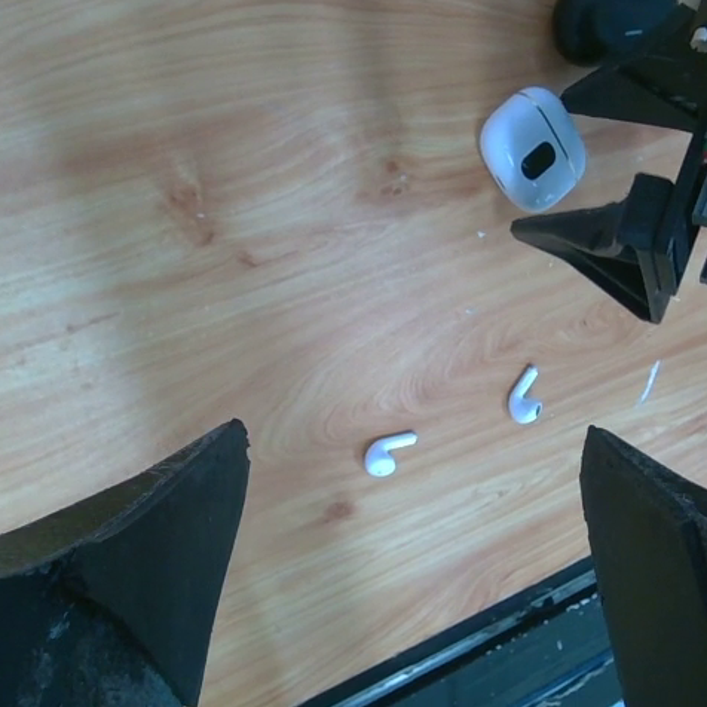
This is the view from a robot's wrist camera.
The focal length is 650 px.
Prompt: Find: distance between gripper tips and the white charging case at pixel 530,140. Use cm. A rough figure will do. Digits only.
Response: 19

